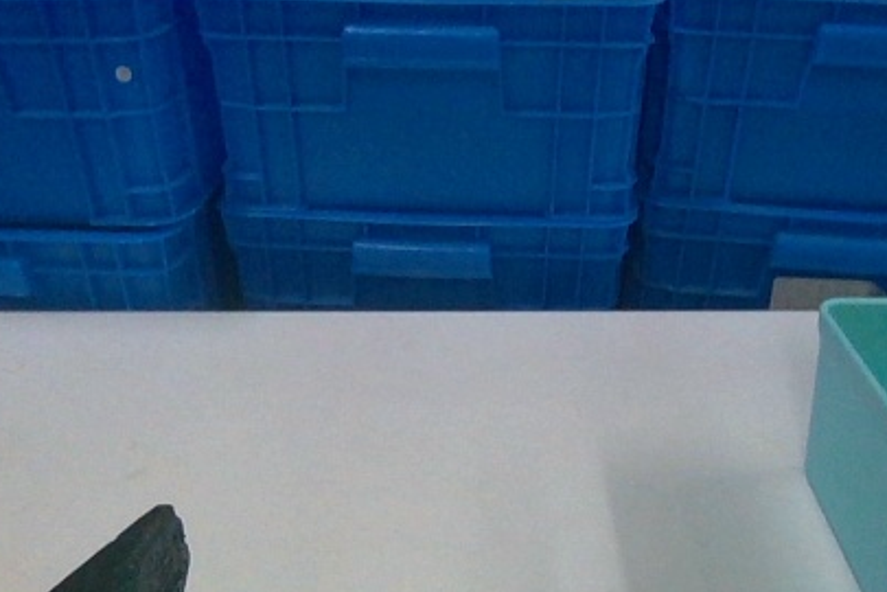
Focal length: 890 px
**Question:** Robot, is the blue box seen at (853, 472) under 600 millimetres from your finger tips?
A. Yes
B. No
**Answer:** A

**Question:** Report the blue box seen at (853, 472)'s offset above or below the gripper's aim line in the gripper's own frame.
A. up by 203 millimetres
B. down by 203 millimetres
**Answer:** B

